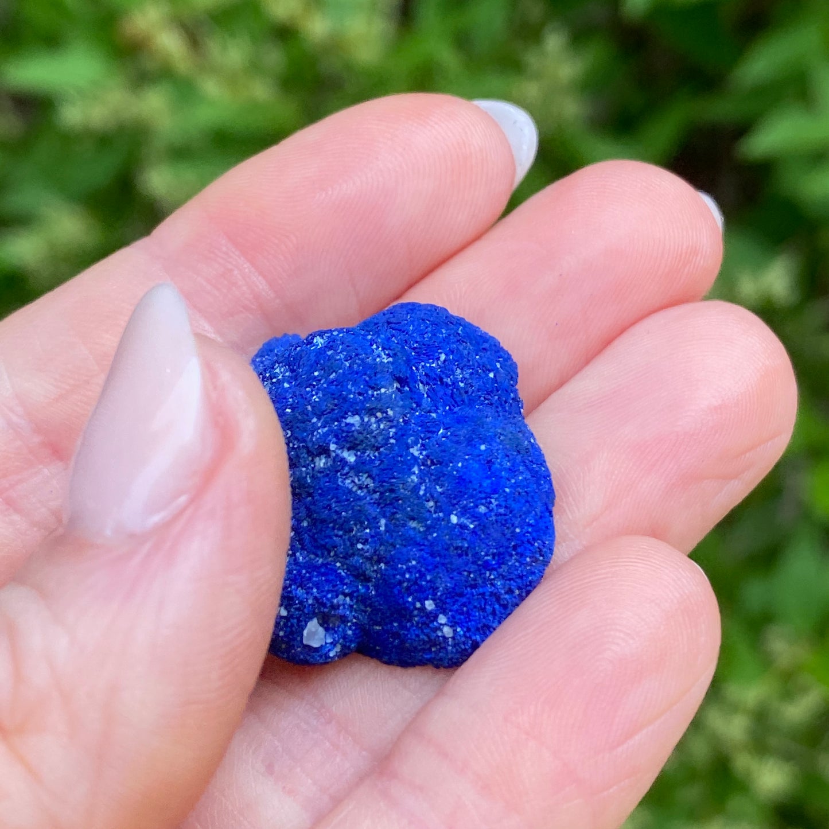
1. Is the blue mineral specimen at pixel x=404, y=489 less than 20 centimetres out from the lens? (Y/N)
Y
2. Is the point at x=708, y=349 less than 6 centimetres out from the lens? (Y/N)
N
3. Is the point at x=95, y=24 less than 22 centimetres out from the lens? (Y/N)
Y
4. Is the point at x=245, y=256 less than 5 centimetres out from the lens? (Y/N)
N
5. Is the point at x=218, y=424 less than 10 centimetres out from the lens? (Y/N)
Y
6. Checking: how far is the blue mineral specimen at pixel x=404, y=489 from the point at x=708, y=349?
I get 0.027 metres.
